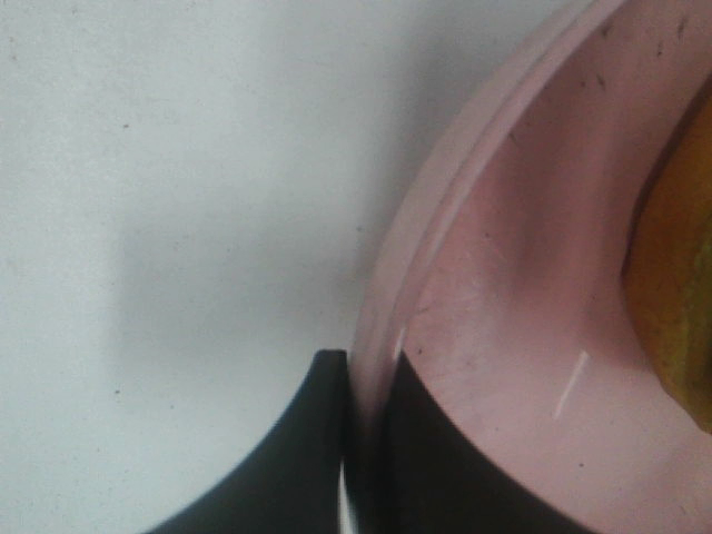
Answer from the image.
Work out how far the pink plate near (524, 257) is from the camera's viewpoint. In inches, please.
The pink plate near (524, 257) sits about 4.8 inches away.
Measure the straight-line distance from the spot at (68, 504) to the pink plate near (524, 257). In inches, please.
About 5.5 inches apart.
How long would a straight line from the spot at (203, 422) to the spot at (8, 39) be? In inches, please.
The distance is about 4.2 inches.
Estimate, in the real 3D scene, the distance from the spot at (201, 289) to the spot at (378, 465). In inches, please.
They're about 2.8 inches apart.
am i right that the spot at (378, 465) is further from camera than the spot at (203, 422)
no
Are the camera and the spot at (68, 504) separated by more than 3.5 inches?
yes
What's the camera depth reading for the spot at (8, 39)? In inches, please.
Estimated at 4.9 inches.
Compute the depth of the spot at (275, 168) in camera coordinates. In inches, please.
5.6 inches from the camera.
